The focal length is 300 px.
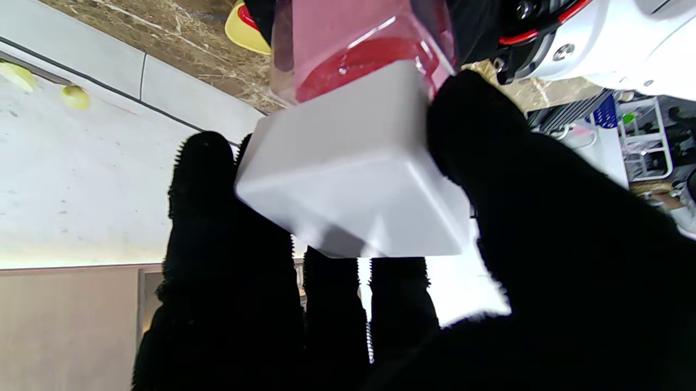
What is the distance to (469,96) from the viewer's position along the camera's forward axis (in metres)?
0.073

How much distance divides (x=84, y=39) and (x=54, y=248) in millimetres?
361

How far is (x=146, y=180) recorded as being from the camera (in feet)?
1.877

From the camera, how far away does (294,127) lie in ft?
0.310

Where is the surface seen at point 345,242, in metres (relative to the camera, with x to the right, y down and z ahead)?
(0.003, 0.019, 0.114)

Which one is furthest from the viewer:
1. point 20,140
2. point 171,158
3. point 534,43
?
point 171,158

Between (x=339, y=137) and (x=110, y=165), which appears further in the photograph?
(x=110, y=165)

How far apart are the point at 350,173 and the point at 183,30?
1.619 feet

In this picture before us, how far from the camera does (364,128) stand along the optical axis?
0.078 metres

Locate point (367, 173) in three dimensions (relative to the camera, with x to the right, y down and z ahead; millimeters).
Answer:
(8, -5, 78)

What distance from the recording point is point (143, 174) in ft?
1.866

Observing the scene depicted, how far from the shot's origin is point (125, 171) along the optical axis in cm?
54.0

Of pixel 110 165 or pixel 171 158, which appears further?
pixel 171 158

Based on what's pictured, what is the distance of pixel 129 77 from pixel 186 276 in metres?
0.660

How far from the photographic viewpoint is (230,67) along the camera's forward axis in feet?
1.744

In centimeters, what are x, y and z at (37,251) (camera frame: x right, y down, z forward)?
(-42.9, 8.2, 41.7)

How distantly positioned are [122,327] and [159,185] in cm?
26.0

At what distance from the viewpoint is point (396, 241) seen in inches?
4.20

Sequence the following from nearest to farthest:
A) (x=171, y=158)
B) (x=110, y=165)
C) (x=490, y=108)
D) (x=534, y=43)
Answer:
1. (x=490, y=108)
2. (x=534, y=43)
3. (x=110, y=165)
4. (x=171, y=158)

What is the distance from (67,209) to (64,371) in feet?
0.778

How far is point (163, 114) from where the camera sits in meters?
0.633

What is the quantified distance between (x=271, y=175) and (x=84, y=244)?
54.4 centimetres

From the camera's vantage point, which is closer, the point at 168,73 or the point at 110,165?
the point at 110,165
